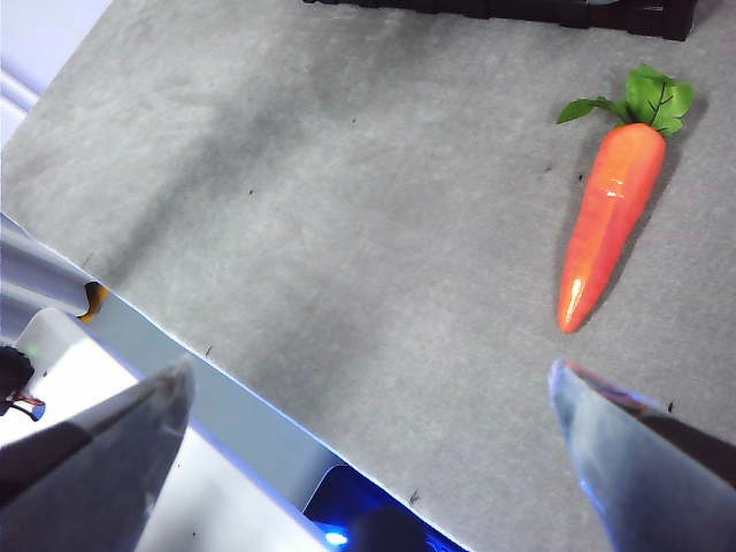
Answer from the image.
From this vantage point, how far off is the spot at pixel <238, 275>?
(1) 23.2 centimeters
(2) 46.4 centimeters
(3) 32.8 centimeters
(2)
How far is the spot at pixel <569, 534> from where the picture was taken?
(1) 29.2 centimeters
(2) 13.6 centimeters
(1)
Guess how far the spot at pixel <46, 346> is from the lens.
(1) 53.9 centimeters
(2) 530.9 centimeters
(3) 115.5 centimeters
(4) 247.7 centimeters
(1)
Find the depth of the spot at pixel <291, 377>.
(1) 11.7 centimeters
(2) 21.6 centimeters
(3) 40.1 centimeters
(3)
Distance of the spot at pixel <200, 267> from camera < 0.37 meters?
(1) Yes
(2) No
(2)
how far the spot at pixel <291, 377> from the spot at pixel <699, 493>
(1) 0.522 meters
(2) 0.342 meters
(2)
